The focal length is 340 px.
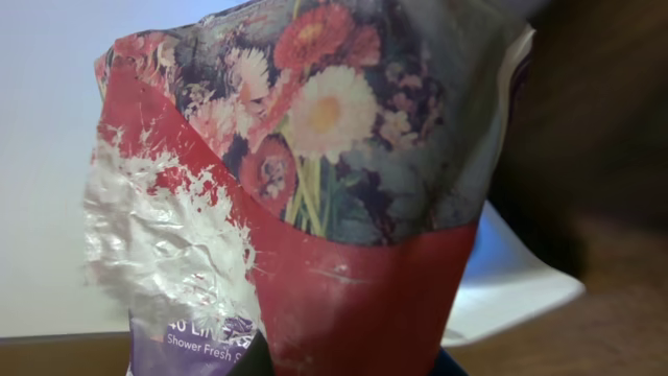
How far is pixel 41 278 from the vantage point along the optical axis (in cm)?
42.4

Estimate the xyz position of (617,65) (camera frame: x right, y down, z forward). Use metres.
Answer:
(0.149, -0.063, 0.175)

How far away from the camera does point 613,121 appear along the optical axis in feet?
0.562

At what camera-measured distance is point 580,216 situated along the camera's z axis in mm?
174

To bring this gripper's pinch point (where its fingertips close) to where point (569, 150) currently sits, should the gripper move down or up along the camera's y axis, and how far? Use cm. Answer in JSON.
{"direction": "up", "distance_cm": 5.4}

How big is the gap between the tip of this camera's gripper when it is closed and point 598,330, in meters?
0.146

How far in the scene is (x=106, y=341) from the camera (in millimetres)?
673

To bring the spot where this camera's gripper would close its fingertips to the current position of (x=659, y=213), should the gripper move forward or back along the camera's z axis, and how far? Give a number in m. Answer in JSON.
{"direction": "forward", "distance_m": 0.056}

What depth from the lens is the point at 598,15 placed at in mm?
186

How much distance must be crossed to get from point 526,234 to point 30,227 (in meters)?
0.427

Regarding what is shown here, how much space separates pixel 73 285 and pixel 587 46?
0.597 meters

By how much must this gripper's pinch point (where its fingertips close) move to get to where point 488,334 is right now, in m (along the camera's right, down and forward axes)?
(0.094, 0.053, 0.104)

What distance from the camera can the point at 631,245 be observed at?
0.155 m

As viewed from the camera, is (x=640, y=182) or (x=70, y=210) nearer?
(x=640, y=182)

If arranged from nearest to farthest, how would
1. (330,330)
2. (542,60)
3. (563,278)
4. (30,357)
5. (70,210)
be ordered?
(330,330) < (563,278) < (542,60) < (70,210) < (30,357)

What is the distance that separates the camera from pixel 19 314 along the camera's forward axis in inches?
20.00

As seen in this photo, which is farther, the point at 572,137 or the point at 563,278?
the point at 572,137

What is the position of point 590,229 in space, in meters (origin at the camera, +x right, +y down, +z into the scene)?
(0.131, 0.022, 0.170)

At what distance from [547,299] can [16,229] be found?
44.0 cm

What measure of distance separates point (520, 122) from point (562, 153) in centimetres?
3.3

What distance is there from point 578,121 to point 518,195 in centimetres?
5.1

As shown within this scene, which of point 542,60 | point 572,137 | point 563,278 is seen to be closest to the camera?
point 563,278

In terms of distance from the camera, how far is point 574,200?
17.8 centimetres

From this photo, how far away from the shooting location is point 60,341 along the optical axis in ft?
2.084

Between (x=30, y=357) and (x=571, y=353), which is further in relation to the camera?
(x=30, y=357)

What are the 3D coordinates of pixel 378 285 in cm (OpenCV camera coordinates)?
(0.9, 1.8, 6.1)

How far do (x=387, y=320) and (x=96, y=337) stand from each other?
816mm
